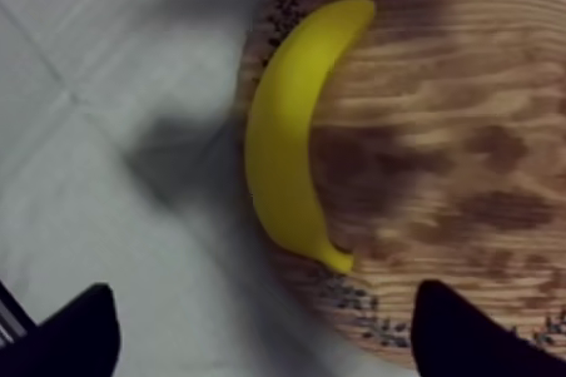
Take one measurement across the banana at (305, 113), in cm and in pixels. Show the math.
Actual span: about 12.8 cm
Endpoints: (295, 253), (314, 11)
Apparent span = sqrt((314 - 295)^2 + (253 - 11)^2) = 243 px
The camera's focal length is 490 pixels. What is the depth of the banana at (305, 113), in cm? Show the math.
Depth = focal length * actual span / apparent span = 490 * 12.8 / 243 = 25.8 cm
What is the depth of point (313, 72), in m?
0.235
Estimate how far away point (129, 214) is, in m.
0.286
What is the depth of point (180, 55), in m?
0.270
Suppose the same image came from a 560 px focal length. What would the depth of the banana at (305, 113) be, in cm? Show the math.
Depth = focal length * actual span / apparent span = 560 * 12.8 / 243 = 29.5 cm
